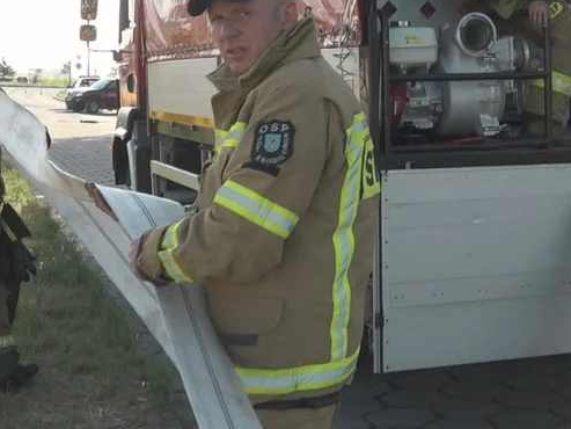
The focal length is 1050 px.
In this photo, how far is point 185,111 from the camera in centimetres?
724

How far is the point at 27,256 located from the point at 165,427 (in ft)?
3.78

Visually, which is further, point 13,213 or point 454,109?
point 13,213

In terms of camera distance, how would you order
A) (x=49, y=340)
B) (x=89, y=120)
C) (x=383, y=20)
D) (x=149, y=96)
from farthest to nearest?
(x=89, y=120) > (x=149, y=96) > (x=49, y=340) > (x=383, y=20)

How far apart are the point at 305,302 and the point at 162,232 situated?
382mm

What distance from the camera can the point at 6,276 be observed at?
5292 mm

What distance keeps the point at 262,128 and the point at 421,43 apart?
1.88m

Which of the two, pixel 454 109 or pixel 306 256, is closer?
pixel 306 256

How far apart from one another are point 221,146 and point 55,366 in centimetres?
344

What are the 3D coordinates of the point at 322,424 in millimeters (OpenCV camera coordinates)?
(98, 545, 2744)

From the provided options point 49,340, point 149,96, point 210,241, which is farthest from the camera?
point 149,96

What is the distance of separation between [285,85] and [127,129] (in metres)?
7.35

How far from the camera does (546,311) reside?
390cm

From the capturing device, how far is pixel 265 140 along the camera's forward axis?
2.44 metres

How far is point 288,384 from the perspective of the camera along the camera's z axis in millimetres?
2632

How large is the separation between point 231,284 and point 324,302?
24 centimetres

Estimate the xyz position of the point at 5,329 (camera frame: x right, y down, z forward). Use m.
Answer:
(-1.37, 0.57, 5.41)

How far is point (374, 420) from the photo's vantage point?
17.2 feet

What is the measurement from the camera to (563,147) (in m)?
3.99

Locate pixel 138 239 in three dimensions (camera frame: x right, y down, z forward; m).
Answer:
(-0.36, 0.06, 2.70)

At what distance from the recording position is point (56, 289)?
7631 millimetres

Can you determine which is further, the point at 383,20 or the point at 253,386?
the point at 383,20

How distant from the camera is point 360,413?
17.5 ft
